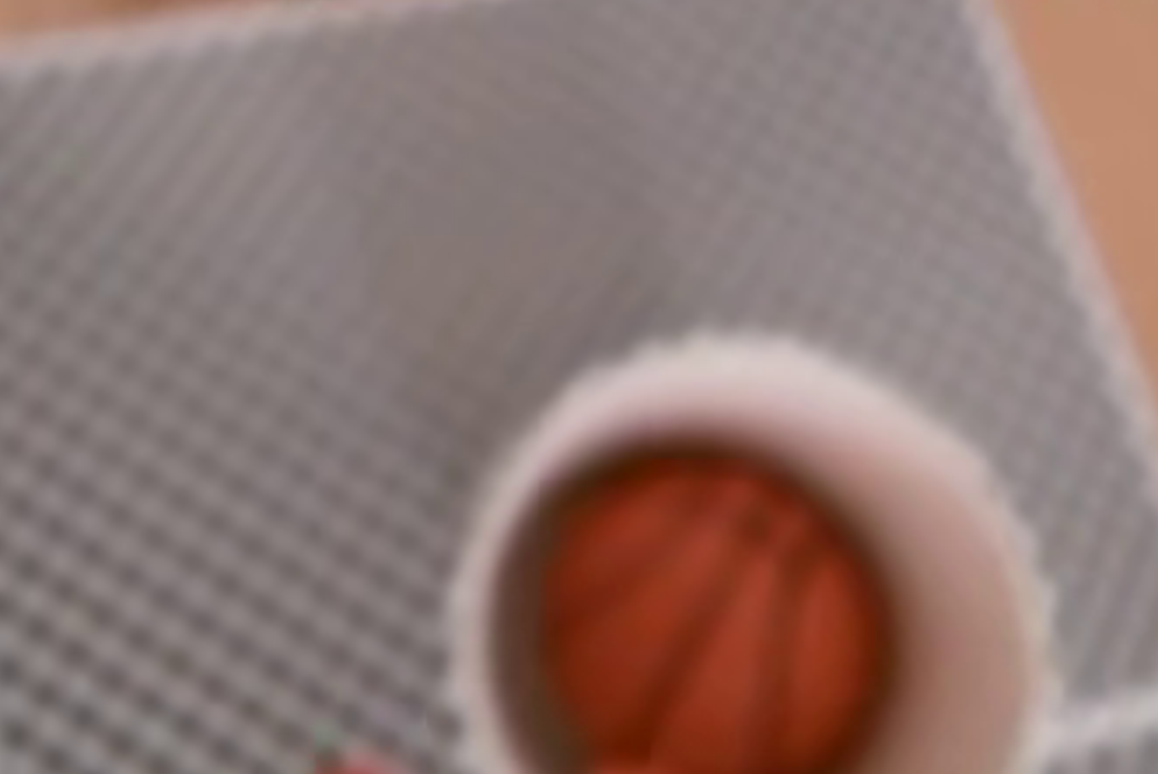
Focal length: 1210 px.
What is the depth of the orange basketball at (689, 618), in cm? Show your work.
True size ~ 6.6 cm
Endpoints: (541, 567), (888, 688)
Size in the image = sqrt((888 - 541)**2 + (688 - 567)**2) = 367 px
Distance = focal length * true size / size in the image = 1210 * 6.6 / 367 = 21.8 cm
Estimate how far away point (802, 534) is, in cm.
22.1
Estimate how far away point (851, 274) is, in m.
0.303
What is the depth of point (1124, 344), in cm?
30.8
